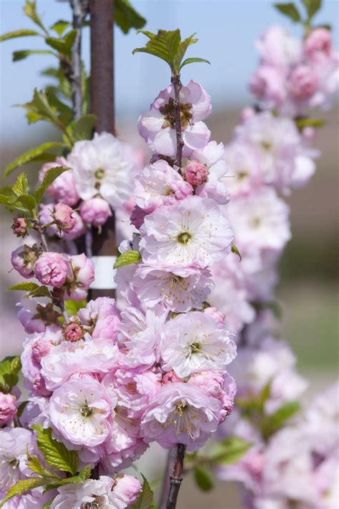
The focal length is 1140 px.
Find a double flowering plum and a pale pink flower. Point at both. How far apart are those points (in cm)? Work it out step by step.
Double flowering plum: at (166, 121), depth ≈ 46.0 cm
Pale pink flower: at (186, 234), depth ≈ 45.2 cm
Difference in the image plane ≈ 4.7 cm
Depth difference = 46.0 − 45.2 = 0.8 cm
Straight-line distance = √(difference in the image plane² + depth difference²) = √(4.7² + 0.8²) = 4.8 cm
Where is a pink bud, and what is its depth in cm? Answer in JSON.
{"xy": [52, 269], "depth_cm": 44.9}
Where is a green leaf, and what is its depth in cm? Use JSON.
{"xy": [31, 156], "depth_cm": 58.3}
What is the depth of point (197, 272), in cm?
44.1
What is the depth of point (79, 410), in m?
0.448
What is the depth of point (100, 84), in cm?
56.6
